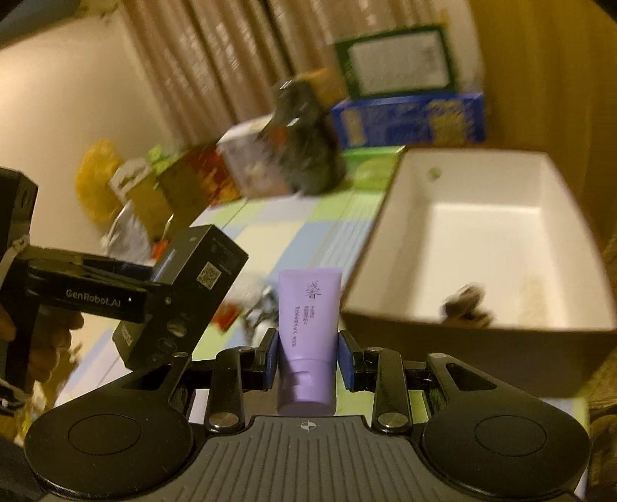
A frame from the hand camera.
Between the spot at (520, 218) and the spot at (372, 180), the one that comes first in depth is the spot at (520, 218).
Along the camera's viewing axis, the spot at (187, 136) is 184 centimeters out.
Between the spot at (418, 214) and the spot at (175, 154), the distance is 142 centimeters.
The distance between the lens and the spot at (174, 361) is 8 centimeters.
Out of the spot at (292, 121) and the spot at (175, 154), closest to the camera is the spot at (292, 121).
